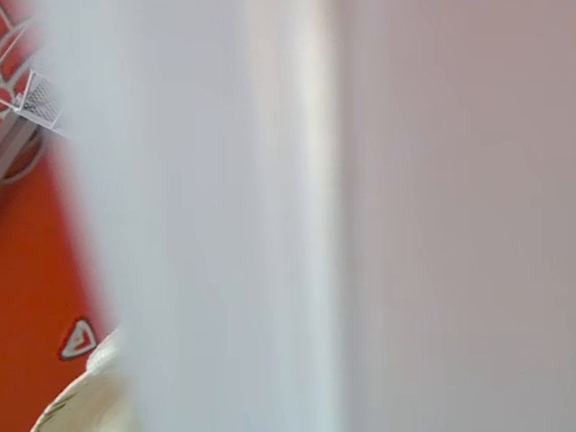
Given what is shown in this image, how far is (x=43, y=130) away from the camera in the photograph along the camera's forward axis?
2.473ft

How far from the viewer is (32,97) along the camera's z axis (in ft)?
2.40

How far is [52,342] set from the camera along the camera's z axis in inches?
28.42

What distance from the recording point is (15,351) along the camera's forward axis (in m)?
0.71

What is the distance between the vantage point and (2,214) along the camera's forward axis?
0.72m
